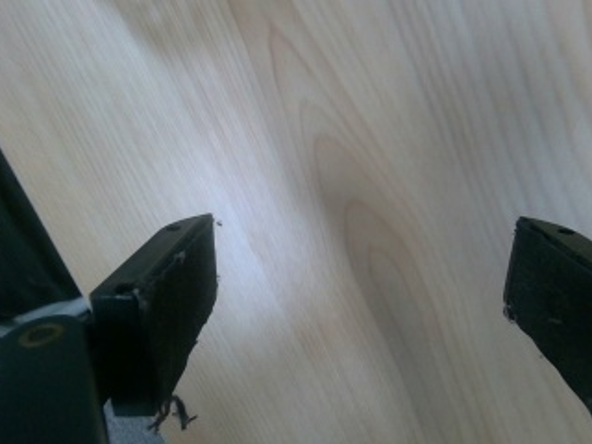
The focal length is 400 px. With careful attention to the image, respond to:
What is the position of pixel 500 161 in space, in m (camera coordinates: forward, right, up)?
(0.160, 0.084, 0.025)

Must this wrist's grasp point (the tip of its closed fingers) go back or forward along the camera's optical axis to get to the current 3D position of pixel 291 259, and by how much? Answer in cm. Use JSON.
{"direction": "forward", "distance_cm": 6.3}

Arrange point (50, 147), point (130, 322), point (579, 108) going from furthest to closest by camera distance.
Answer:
point (50, 147)
point (579, 108)
point (130, 322)

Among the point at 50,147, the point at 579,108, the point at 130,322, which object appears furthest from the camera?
the point at 50,147

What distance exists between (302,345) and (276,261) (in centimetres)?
4.0

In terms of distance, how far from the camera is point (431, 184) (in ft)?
0.539

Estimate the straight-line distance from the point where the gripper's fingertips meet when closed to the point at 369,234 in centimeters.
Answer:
6.0

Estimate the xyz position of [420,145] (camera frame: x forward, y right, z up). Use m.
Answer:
(0.162, 0.052, 0.032)

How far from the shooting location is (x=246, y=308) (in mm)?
180

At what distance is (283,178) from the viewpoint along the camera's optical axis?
17.0 centimetres

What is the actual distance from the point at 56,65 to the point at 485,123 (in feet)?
0.584

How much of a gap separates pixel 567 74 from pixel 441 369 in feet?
0.439

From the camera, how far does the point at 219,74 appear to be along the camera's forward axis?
16.6 centimetres

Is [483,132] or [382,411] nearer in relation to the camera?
[483,132]

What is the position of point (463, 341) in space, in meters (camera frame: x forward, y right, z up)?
(0.173, 0.074, -0.053)

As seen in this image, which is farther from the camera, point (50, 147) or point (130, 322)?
point (50, 147)

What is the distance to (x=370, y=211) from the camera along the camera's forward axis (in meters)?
0.168

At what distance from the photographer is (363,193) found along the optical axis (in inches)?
6.59

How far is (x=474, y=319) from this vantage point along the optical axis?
171 millimetres

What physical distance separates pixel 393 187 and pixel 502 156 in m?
0.046

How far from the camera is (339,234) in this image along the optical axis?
6.73 inches

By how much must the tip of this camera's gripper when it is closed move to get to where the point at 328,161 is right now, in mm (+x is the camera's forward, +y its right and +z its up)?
(55, -2, 34)

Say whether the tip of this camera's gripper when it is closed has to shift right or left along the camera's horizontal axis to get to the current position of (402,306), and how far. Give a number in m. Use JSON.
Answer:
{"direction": "right", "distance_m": 0.031}

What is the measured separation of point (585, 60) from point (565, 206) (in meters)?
0.058

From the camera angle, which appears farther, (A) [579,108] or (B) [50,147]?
(B) [50,147]

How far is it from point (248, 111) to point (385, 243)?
7.9 centimetres

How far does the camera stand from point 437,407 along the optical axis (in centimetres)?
17.9
